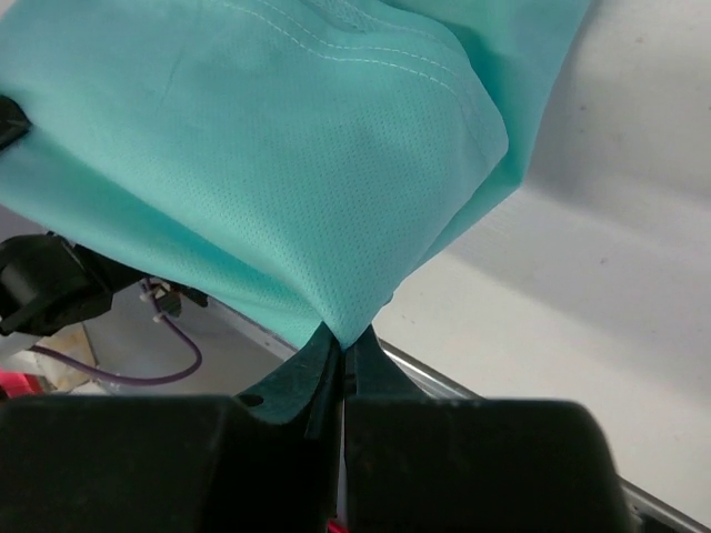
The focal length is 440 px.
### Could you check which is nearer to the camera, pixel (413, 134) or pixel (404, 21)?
Pixel (413, 134) is nearer the lens.

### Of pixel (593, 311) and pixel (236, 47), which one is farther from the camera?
I think pixel (593, 311).

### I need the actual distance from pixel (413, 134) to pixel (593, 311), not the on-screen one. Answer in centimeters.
Estimated: 16.3 cm.

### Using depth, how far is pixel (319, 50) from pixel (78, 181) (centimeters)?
Around 11.6 cm, point to point.

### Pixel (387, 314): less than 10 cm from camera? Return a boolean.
false

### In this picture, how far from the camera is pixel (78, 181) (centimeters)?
About 18.4 cm.

